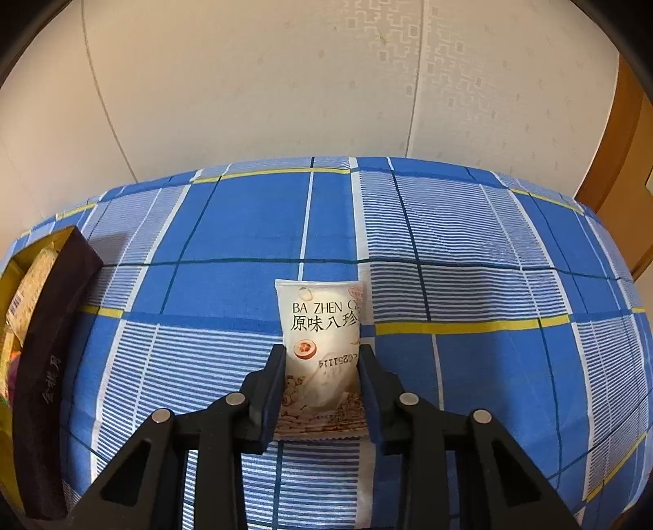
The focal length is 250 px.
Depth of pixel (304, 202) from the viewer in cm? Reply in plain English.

About 19.9 cm.

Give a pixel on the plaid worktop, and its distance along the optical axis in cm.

(490, 265), 15.7 cm

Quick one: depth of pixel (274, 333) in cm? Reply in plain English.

Roughly 13.7 cm from the viewpoint.

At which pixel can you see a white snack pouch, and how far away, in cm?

(320, 330), 13.0 cm

